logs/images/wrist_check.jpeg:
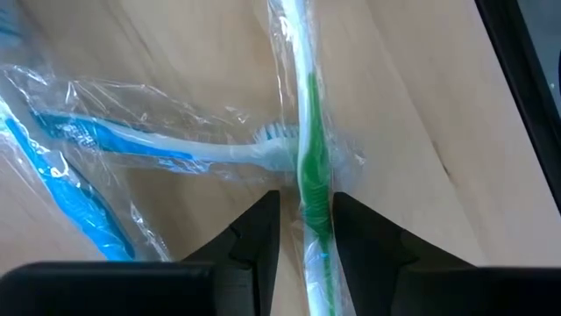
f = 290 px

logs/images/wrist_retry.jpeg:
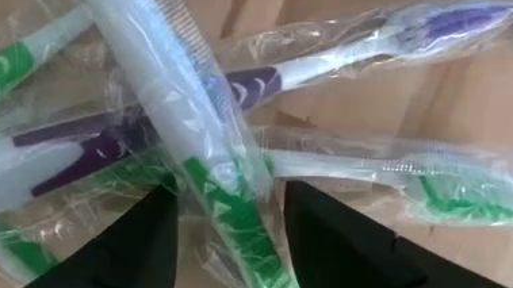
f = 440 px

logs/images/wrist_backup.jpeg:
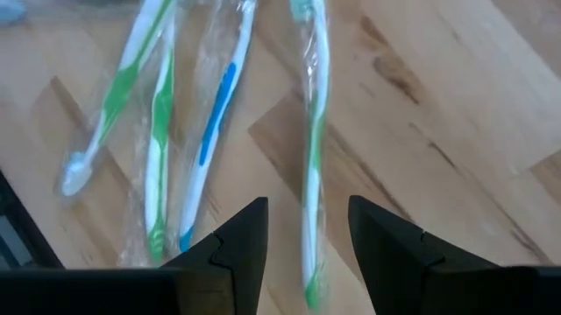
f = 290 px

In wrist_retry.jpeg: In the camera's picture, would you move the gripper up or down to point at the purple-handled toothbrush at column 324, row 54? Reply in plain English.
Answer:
Move up in the image.
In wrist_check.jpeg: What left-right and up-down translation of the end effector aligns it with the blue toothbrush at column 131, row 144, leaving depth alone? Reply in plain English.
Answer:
You'd go 5.8 centimetres left and 2.9 centimetres up.
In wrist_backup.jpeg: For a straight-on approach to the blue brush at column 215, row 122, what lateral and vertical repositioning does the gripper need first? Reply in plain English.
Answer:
Roughly 5.1 centimetres left and 1.8 centimetres up.
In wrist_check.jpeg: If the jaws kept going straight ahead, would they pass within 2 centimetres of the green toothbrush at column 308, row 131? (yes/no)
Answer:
No
